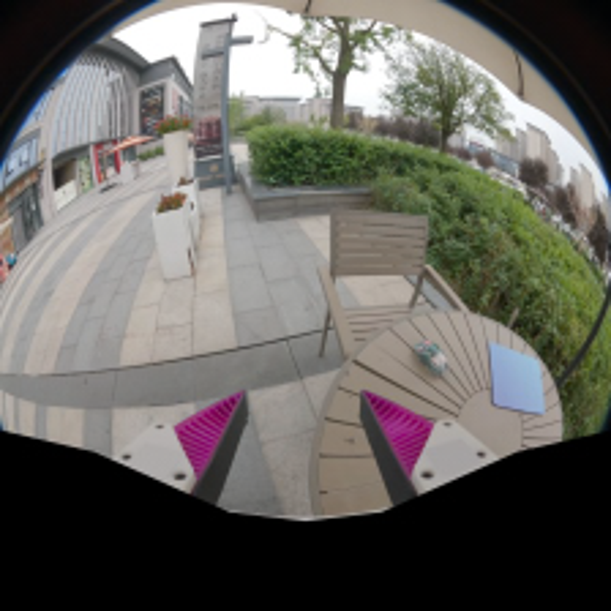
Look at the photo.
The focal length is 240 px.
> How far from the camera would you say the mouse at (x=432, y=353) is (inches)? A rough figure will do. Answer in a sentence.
Measured from the camera, the mouse at (x=432, y=353) is 19 in away.
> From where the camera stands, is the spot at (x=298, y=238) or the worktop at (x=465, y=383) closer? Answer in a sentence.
Checking the spot at (x=298, y=238) against the worktop at (x=465, y=383), the one with less depth is the worktop at (x=465, y=383).
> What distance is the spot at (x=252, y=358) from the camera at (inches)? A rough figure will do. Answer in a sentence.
The range from the camera to the spot at (x=252, y=358) is 56 in.
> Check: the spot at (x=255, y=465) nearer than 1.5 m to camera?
Yes.
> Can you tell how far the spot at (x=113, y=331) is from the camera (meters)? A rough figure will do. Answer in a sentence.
The z-distance from the camera to the spot at (x=113, y=331) is 1.44 m.
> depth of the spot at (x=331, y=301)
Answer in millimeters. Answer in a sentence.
The spot at (x=331, y=301) appears at a camera distance of 840 mm.
